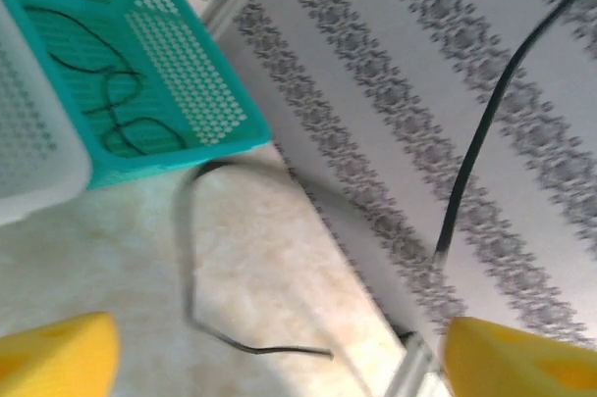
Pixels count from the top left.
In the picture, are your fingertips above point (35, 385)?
Yes.
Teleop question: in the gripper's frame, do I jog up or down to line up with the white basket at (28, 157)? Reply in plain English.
To aim directly at the white basket at (28, 157), the end effector must shift, in its own frame, down.
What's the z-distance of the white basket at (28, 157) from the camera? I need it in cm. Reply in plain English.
The white basket at (28, 157) sits about 31.5 cm away.
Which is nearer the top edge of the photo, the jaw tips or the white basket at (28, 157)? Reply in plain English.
The white basket at (28, 157) is nearer the top of the photo than the jaw tips.
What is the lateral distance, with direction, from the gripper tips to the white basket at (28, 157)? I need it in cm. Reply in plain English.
20.6 cm left.
